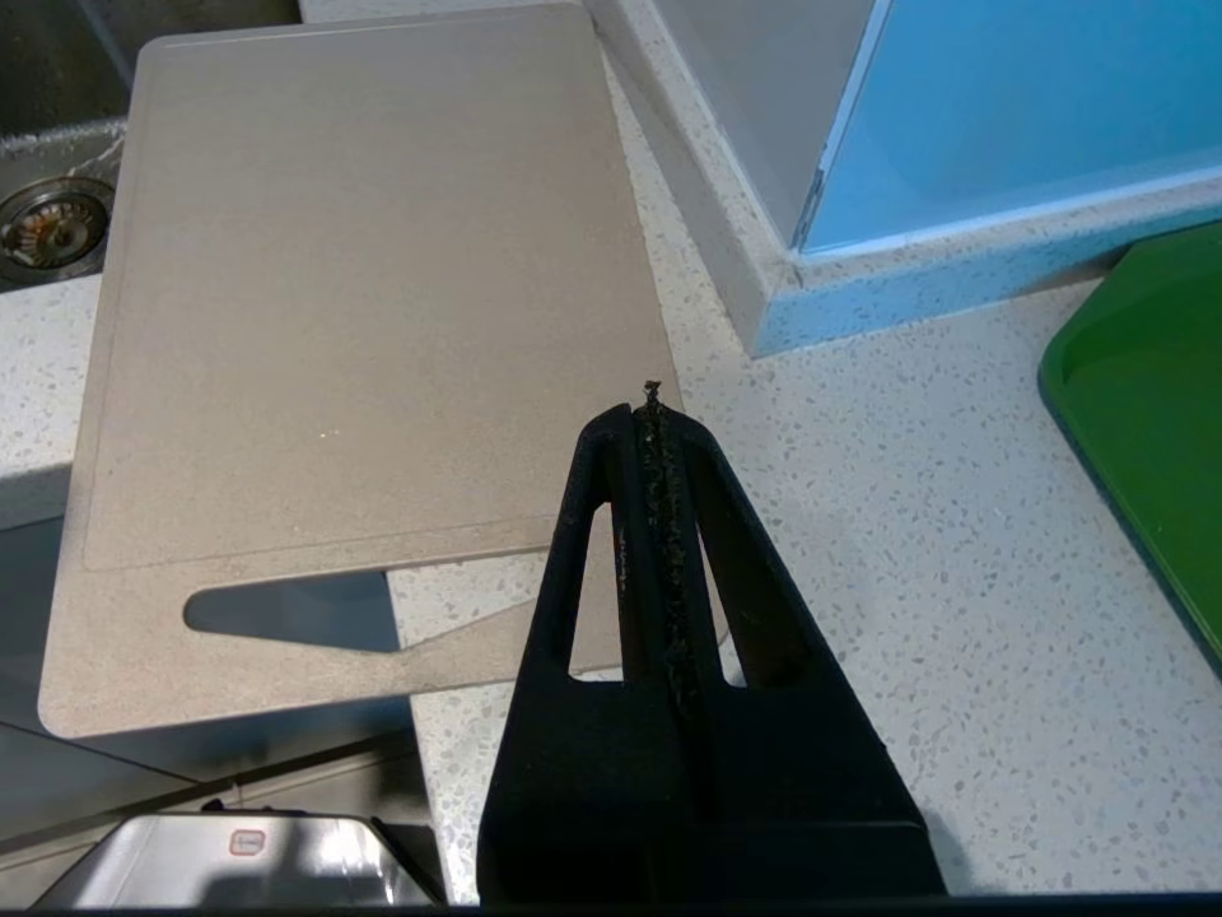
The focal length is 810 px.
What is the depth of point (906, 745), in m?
0.272
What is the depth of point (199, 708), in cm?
28.3
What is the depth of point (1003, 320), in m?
0.351
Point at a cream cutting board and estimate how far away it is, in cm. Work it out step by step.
Location: (359, 269)
Endpoints: (84, 391), (667, 338)
Size in the image = sqrt((667 - 84)^2 + (391 - 338)^2) = 585 px
Physical size ≈ 25.1 cm
Distance = focal length * physical size / size in the image = 810 * 25.1 / 585 = 34.8 cm
